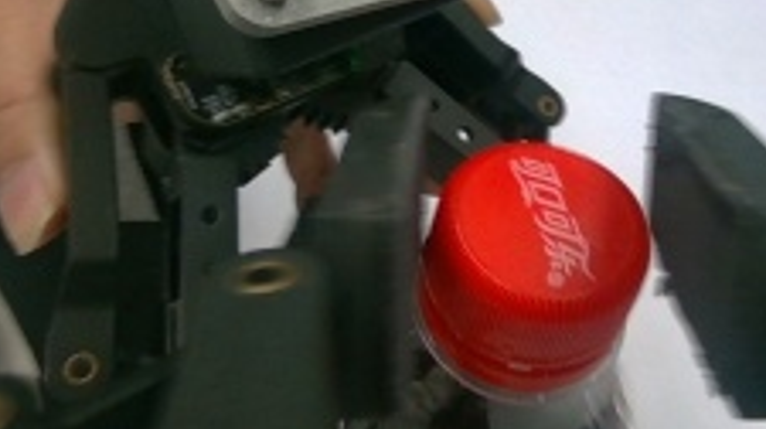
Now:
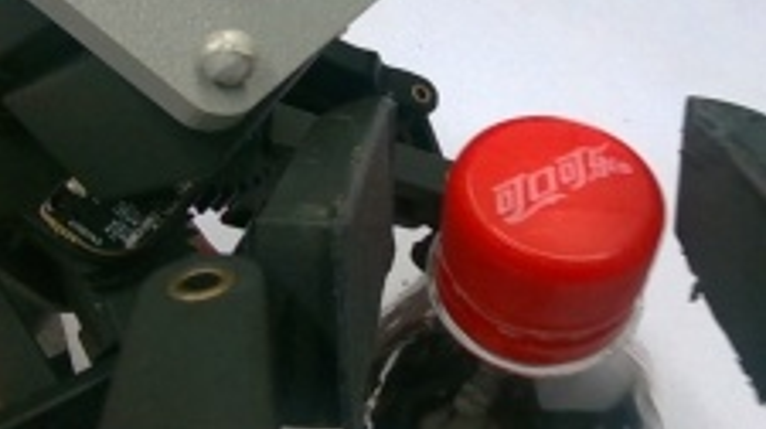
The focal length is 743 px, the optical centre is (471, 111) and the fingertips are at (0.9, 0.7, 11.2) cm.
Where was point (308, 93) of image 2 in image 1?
[446, 69]
